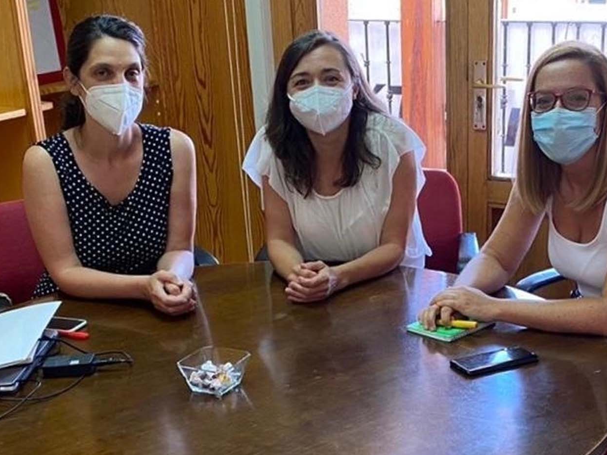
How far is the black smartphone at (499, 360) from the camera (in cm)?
155.6
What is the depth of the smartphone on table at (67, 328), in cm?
185.0
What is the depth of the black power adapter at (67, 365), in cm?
163.4
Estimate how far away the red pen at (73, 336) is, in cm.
180.7
